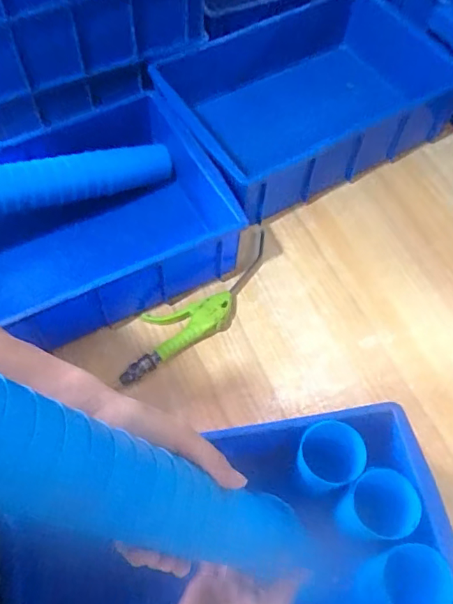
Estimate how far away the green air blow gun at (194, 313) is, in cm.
68.5
